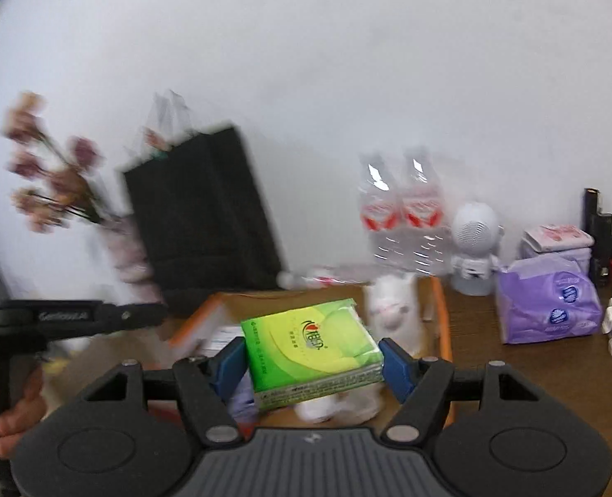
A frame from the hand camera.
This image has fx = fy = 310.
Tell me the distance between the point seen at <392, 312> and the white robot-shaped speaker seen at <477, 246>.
21.3 cm.
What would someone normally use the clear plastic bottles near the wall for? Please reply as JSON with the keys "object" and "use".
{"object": "clear plastic bottles", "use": "holding drinks such as water"}
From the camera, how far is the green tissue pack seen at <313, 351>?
12.4 cm.
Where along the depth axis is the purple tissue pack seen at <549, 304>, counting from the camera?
26.2 cm.
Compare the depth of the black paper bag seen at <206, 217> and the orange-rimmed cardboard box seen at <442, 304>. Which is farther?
The black paper bag.
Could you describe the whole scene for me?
A black gripper with blue pads holds a green and yellow package in front of an open box with orange edges on a brown tabletop. Around the box are clear plastic bottles, a small white figure-like object, a purple packet and a black bag. There are pinkish flowers on the left and a plain pale wall behind everything.
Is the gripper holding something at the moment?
Yes, a green package.
